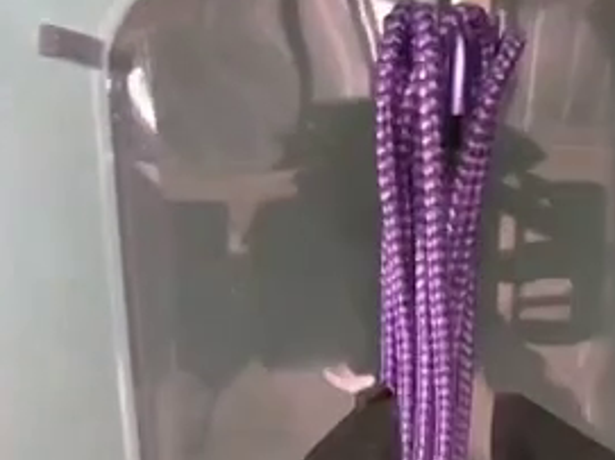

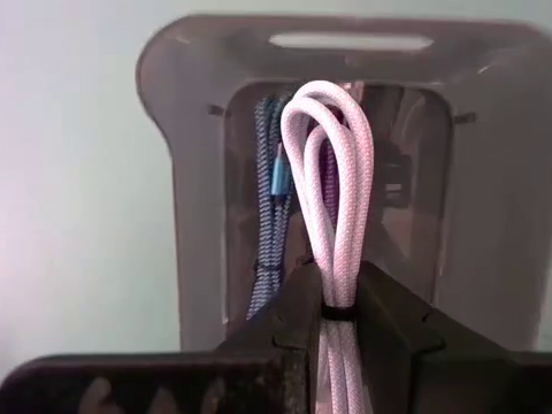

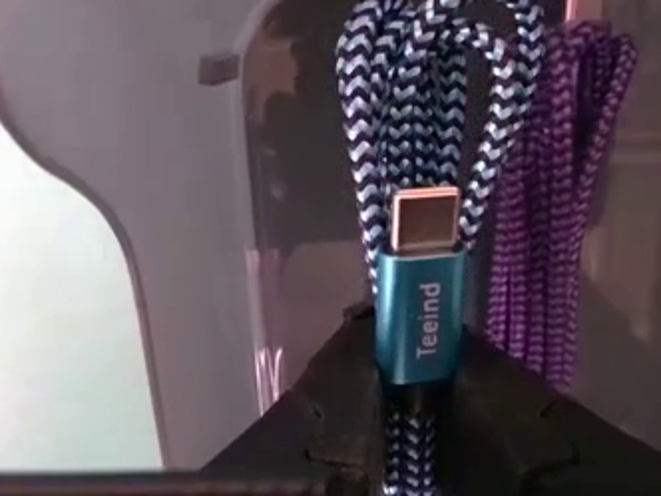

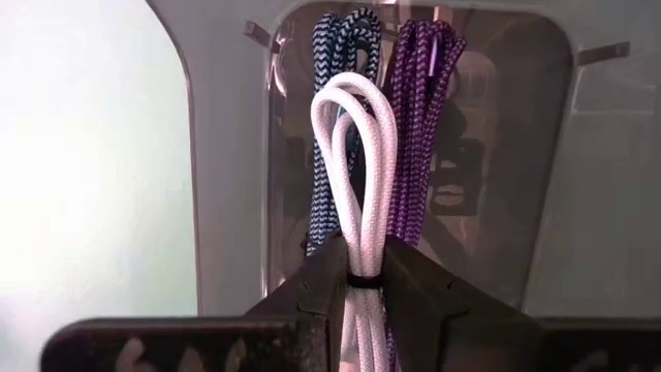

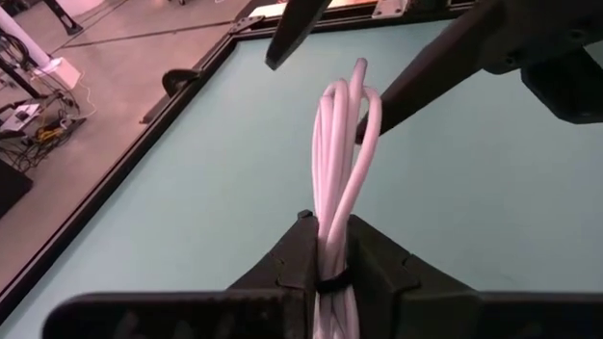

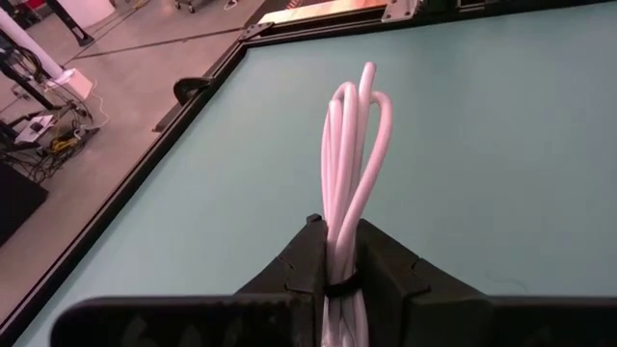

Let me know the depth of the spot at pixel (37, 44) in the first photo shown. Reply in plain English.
It's about 13.7 centimeters away.
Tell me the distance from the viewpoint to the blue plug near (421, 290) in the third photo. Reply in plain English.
The depth is 8.4 centimeters.
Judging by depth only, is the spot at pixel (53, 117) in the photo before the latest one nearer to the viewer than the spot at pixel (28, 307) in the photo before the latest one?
no
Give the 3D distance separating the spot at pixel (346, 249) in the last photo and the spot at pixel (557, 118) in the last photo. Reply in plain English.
Estimated: 31.1 centimeters.
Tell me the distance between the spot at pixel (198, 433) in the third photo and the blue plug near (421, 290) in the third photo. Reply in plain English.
Roughly 9.4 centimeters.
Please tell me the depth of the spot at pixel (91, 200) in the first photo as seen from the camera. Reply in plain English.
14.3 centimeters.
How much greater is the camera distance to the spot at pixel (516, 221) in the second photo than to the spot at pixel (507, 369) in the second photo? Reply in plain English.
Looks like 15.5 centimeters.
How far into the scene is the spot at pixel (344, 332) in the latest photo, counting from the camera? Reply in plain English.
Its depth is about 8.8 centimeters.
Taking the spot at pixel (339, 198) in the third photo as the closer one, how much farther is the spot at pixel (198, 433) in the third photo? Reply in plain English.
I'd say 2.1 centimeters.
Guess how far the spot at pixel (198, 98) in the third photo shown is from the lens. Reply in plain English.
The camera is 12.9 centimeters from the spot at pixel (198, 98) in the third photo shown.
